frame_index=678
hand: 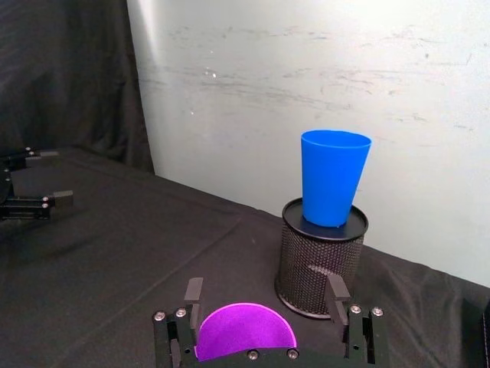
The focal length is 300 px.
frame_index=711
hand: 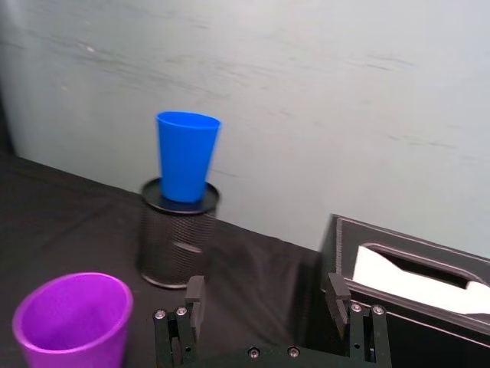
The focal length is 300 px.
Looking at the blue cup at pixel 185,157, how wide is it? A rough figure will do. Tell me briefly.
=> Around 2 inches across.
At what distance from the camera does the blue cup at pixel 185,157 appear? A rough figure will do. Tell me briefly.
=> 11 inches or so.
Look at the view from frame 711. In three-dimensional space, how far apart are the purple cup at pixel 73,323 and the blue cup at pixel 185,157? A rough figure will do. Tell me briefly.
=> Approximately 6 inches.
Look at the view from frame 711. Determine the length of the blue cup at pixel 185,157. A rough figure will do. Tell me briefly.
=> It comes to about 4 inches.
